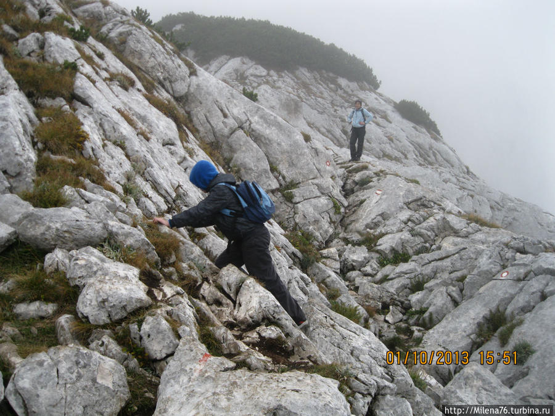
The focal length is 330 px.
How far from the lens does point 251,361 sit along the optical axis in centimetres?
461

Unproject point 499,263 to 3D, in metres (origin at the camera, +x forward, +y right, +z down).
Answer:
(12.74, 8.66, 2.16)

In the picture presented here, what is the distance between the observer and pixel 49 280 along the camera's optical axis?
4906mm

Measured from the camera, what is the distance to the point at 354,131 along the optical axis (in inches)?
871

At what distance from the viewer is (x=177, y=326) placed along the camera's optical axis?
482cm

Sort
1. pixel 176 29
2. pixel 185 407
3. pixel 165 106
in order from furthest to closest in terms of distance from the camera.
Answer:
pixel 176 29, pixel 165 106, pixel 185 407

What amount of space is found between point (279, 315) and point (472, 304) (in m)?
8.84

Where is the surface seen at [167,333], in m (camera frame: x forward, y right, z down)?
(4.61, -1.55, 1.76)

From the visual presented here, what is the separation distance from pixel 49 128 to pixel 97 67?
22.5ft

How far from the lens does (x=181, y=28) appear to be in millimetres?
42844

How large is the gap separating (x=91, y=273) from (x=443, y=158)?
115 feet

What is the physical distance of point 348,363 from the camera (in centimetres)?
684

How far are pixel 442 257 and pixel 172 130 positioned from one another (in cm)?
1313

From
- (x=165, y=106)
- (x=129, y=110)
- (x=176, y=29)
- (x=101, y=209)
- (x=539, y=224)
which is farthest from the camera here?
(x=176, y=29)

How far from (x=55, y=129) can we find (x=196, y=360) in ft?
23.1

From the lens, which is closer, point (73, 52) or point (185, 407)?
point (185, 407)

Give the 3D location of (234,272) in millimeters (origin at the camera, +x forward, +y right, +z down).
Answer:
(6980, -915, 1369)

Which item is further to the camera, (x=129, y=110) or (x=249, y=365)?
(x=129, y=110)

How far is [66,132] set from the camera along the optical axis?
27.0 ft

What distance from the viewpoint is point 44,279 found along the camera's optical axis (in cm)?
487

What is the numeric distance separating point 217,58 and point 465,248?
3534 cm

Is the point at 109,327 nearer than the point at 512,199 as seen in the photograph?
Yes

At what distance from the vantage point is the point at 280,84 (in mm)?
35375
